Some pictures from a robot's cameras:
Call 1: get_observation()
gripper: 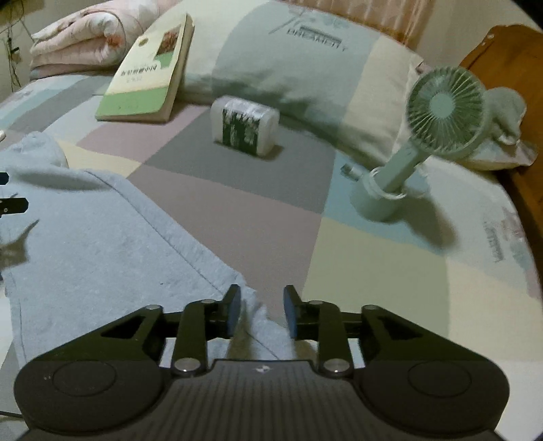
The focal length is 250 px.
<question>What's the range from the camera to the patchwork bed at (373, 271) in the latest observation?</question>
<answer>241 millimetres</answer>
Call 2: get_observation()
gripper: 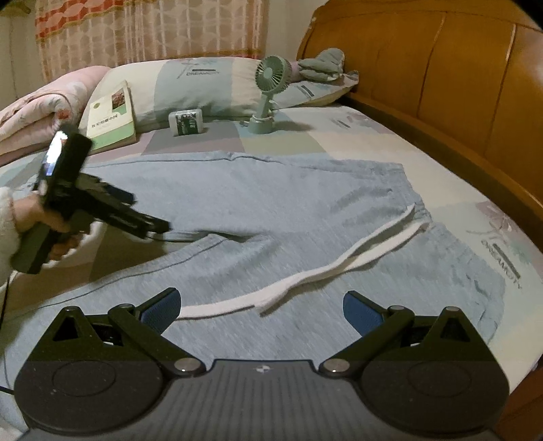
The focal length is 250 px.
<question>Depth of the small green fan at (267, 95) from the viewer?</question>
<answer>569 millimetres</answer>
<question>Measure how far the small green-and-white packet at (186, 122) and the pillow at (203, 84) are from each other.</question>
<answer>174 millimetres</answer>
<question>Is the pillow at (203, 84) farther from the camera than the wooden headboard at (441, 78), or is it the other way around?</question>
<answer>the pillow</answer>
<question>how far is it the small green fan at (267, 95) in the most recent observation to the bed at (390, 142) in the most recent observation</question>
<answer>348 millimetres</answer>
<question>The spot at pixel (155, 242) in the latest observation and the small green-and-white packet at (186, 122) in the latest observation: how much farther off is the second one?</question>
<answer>290 millimetres</answer>
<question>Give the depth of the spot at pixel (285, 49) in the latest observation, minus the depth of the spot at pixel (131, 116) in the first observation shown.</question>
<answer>1655 millimetres</answer>
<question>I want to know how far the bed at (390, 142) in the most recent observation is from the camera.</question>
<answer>596 millimetres</answer>
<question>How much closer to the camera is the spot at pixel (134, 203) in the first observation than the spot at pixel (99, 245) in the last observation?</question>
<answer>43 millimetres</answer>
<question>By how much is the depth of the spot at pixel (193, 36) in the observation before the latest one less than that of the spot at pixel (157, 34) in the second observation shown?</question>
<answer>1253 millimetres</answer>
